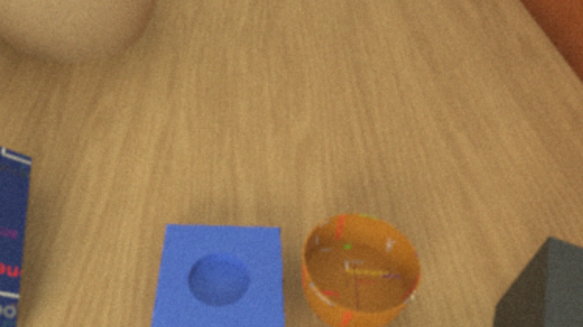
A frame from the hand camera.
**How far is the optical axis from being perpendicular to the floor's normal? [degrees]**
45

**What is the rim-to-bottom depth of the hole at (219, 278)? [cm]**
1.0

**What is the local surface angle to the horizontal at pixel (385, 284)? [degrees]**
0

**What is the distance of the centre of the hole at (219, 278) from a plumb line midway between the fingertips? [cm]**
12.7

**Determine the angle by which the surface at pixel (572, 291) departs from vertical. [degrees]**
90

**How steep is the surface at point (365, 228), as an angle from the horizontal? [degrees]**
84

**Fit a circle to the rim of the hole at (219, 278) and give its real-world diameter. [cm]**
3.9

